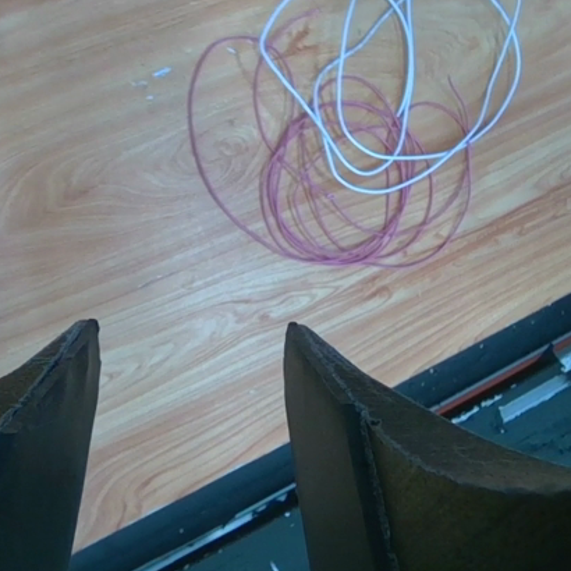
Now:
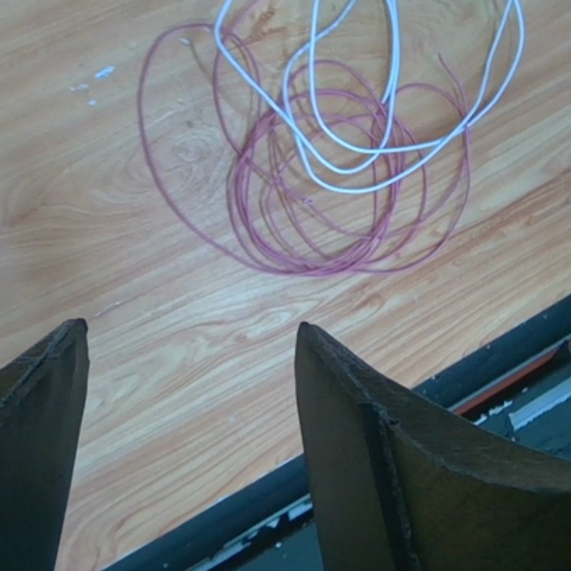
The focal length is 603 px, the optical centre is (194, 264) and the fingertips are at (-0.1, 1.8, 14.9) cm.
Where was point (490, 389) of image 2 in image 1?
[482, 385]
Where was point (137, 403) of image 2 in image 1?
[169, 369]
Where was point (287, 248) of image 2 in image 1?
[309, 239]
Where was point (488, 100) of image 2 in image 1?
[488, 121]
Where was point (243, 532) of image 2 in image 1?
[253, 504]
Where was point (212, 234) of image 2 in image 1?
[244, 221]
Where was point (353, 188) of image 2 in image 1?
[369, 189]
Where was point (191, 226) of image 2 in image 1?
[227, 212]
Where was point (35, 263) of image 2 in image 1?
[90, 235]
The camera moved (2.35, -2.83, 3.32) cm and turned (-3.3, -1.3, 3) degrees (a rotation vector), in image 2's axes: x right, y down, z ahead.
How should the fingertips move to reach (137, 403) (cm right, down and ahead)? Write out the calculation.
In image 1: (169, 369)
Lens distortion: small
Without the rotation = (169, 369) rotated by (3.3, 1.3, -3) degrees = (187, 334)
Disparity in y = 334 - 403 = -69 px
Pixels from centre = 334 - 264 = 70 px
Depth = (focal length · move down - pixels from centre · move ahead) / disparity = (603 · (-2.83) - 70 · 3.32) / (-69) = (-1706.49 - 232.4) / (-69) = -1938.89 / (-69) = 28.1 cm
Right of the camera = (x - centre x) · depth / focal length = (137 - 194) · 28.1 / 603 = -2.7 cm
Down from the camera = (y - centre y) · depth / focal length = (403 - 264) · 28.1 / 603 = 6.5 cm
Offset = (right, down, depth) - fingertips = (-2.7, 6.5, 28.1) - (-0.1, 1.8, 14.9) = (-2.6, 4.7, 13.2) cm
Between the fingers? no
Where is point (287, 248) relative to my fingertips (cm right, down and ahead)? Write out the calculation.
In image 1: (309, 239)
Lens distortion: small
Without the rotation = (309, 239) rotated by (3.3, 1.3, -3) degrees = (321, 197)
Disparity in y = 197 - 248 = -51 px
Pixels from centre = 197 - 264 = -67 px
Depth = (focal length · move down - pixels from centre · move ahead) / disparity = (603 · (-2.83) - (-67) · 3.32) / (-51) = (-1706.49 - (-222.44)) / (-51) = -1484.05 / (-51) = 29.1 cm
Right of the camera = (x - centre x) · depth / focal length = (287 - 194) · 29.1 / 603 = 4.5 cm
Down from the camera = (y - centre y) · depth / focal length = (248 - 264) · 29.1 / 603 = -0.8 cm
Offset = (right, down, depth) - fingertips = (4.5, -0.8, 29.1) - (-0.1, 1.8, 14.9) = (4.6, -2.6, 14.2) cm
Between the fingers? no
